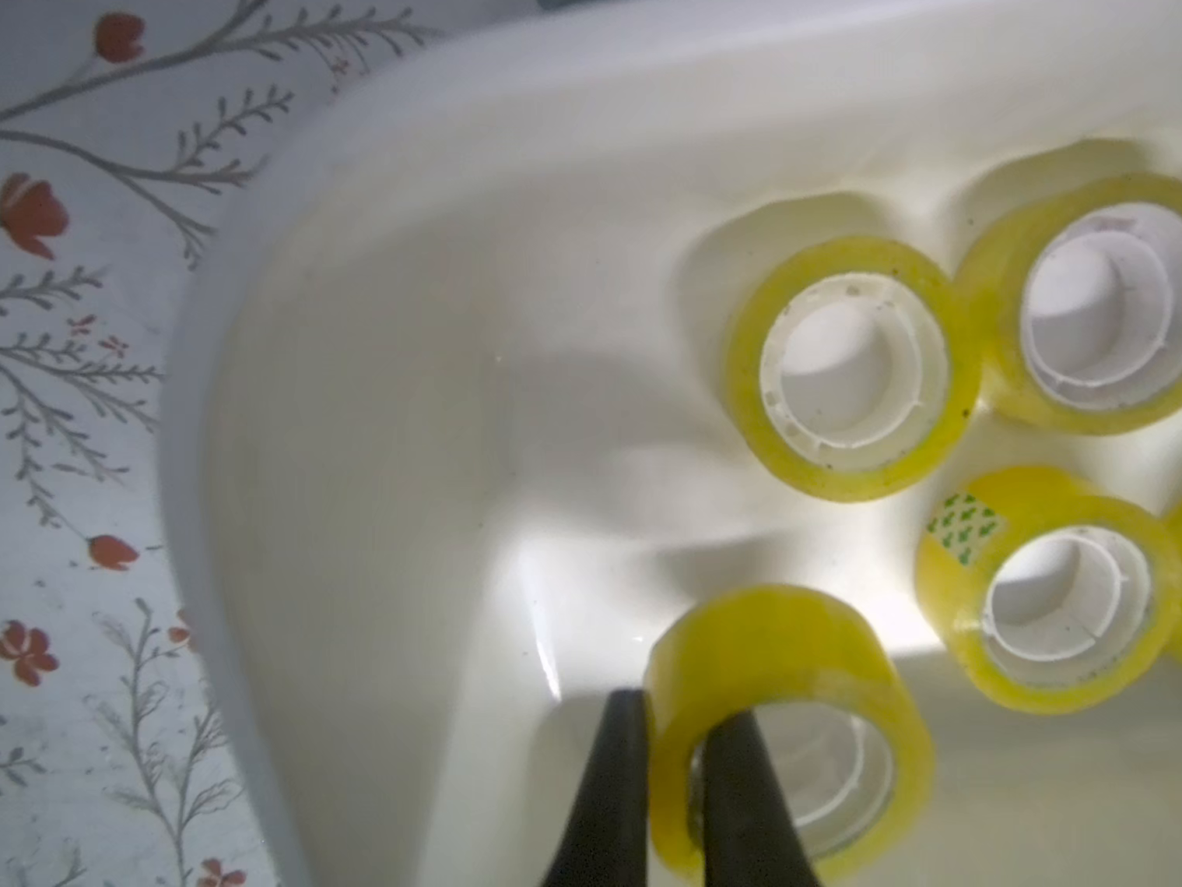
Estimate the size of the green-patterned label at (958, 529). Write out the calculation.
Actual size ≈ 1.2 cm
Edge pixels: (943, 547), (983, 504)
Size in the image = √((983 − 943)² + (547 − 504)²) = 59 px
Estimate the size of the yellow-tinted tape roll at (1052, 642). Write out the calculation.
Actual size ≈ 4.7 cm
Edge pixels: (992, 699), (1092, 486)
Size in the image = √((1092 − 992)² + (699 − 486)²) = 235 px
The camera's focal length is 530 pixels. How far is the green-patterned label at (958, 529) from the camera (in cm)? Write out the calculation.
Distance = focal length × actual size ÷ size in the image = 530 × 1.2 ÷ 59 = 10.8 cm
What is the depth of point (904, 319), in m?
0.105
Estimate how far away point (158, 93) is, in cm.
11.0
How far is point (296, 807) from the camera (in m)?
0.070
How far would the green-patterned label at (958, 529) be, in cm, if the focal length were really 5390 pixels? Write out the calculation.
Distance = focal length × actual size ÷ size in the image = 5390 × 1.2 ÷ 59 = 109.6 cm
